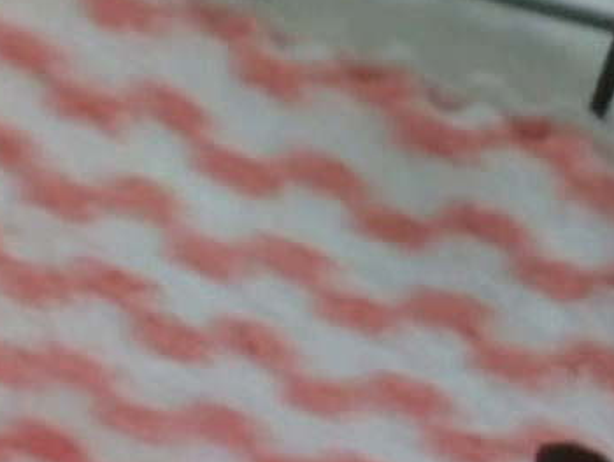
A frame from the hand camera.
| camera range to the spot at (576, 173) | 16.6 cm. |
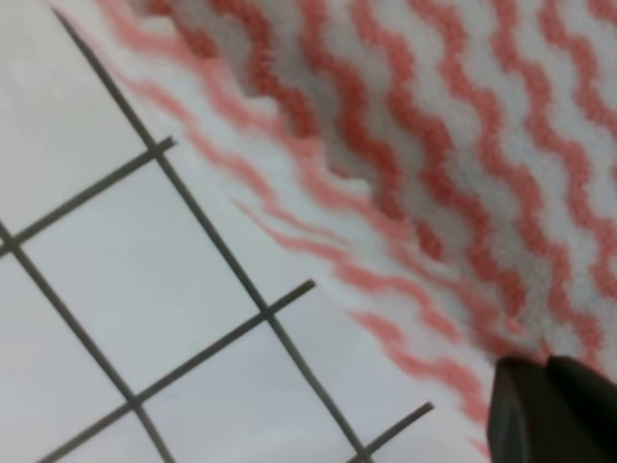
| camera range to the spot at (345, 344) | 17.6 cm. |
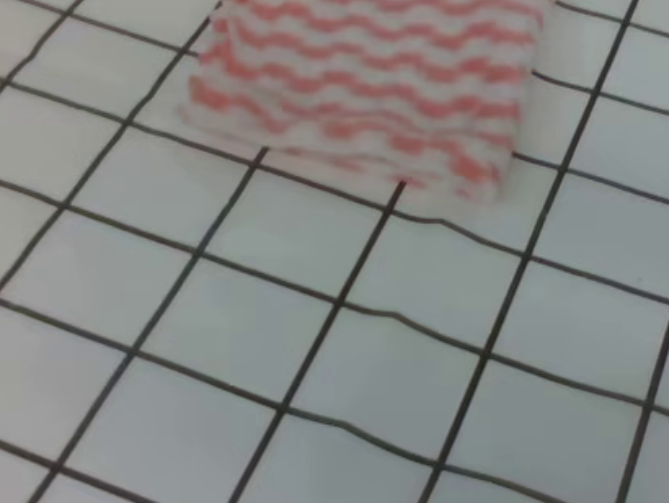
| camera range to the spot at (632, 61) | 36.1 cm. |
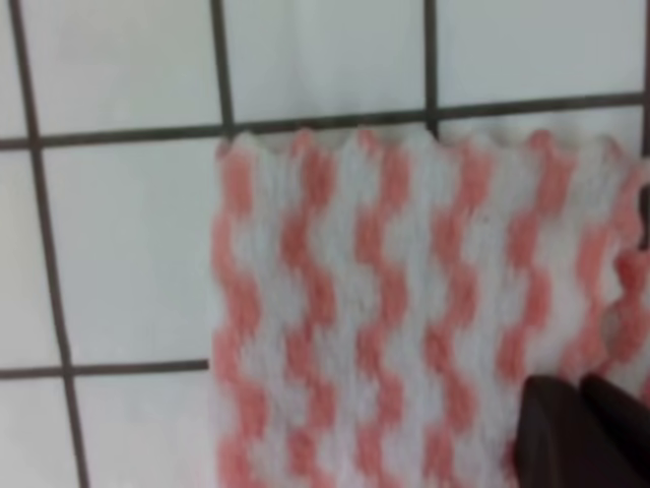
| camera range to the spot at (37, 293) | 15.5 cm. |
